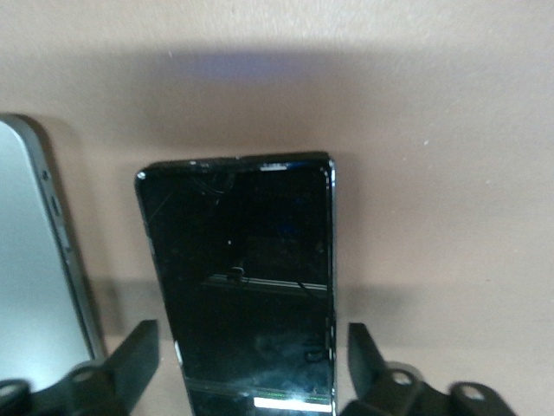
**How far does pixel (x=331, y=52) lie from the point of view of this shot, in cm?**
10.8

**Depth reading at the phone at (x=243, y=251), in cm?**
12.4

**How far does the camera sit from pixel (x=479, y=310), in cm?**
14.6

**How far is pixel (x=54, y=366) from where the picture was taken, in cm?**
16.7

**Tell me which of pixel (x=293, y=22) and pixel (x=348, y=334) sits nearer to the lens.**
pixel (x=293, y=22)

